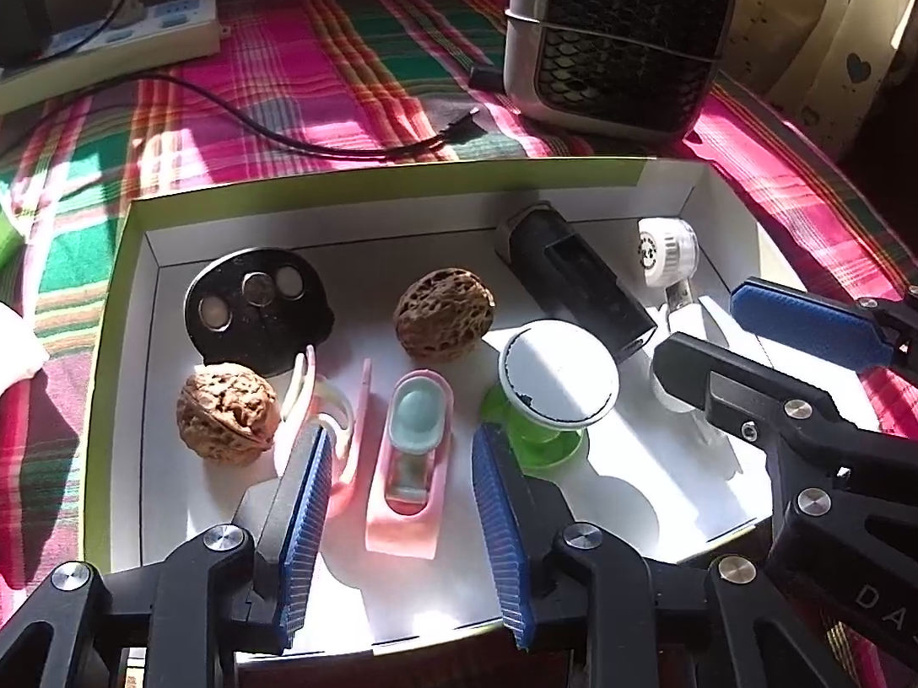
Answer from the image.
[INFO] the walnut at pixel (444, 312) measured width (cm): 3.1
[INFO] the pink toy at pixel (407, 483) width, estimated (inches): 0.7
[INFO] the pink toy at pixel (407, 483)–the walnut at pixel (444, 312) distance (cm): 5.1
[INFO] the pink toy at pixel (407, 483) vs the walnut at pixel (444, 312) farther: walnut
